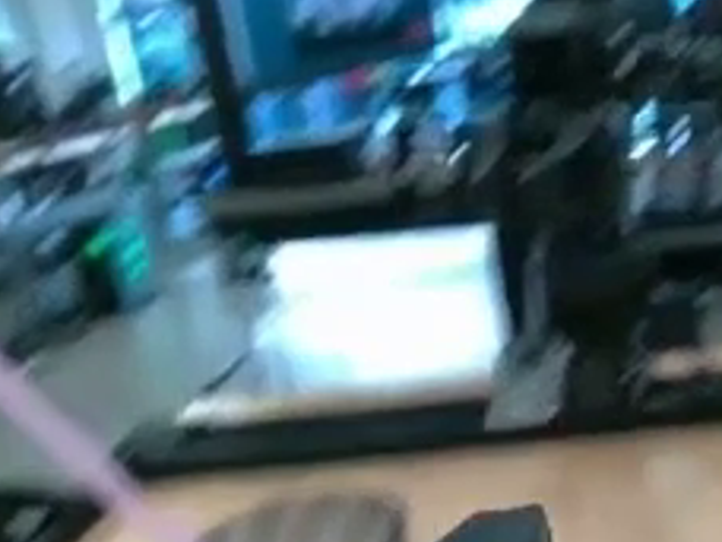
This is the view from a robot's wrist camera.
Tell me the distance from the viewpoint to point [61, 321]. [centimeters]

457

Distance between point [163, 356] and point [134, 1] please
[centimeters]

169

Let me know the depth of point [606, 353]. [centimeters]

75

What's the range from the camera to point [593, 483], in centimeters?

65

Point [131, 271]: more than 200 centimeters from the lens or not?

yes

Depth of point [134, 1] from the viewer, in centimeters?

480

